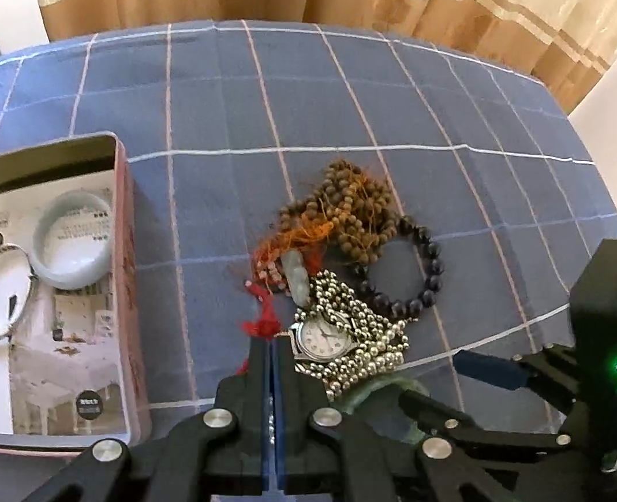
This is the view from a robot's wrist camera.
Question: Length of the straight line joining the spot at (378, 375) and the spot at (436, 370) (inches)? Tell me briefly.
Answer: They're about 2.0 inches apart.

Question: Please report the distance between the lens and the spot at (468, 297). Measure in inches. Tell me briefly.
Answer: 10.4 inches, roughly.

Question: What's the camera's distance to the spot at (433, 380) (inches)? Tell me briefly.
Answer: 9.0 inches from the camera.

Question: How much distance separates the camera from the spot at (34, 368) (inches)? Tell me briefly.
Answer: The camera is 6.6 inches from the spot at (34, 368).

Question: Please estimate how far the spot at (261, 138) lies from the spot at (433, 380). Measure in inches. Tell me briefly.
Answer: roughly 9.1 inches

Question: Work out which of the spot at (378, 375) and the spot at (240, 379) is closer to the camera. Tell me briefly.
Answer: The closer one is the spot at (240, 379).

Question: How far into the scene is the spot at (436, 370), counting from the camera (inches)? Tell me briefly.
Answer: That's 9.2 inches.

